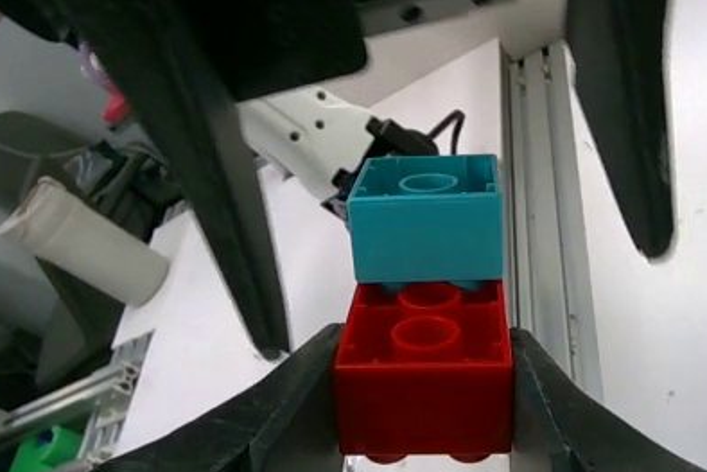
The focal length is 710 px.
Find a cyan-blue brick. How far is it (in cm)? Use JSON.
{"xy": [426, 212], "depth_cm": 14.3}
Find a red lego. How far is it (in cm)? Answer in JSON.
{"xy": [426, 347], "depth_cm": 12.6}
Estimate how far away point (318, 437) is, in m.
0.109
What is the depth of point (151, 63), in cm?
13.2
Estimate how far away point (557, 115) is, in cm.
66.5
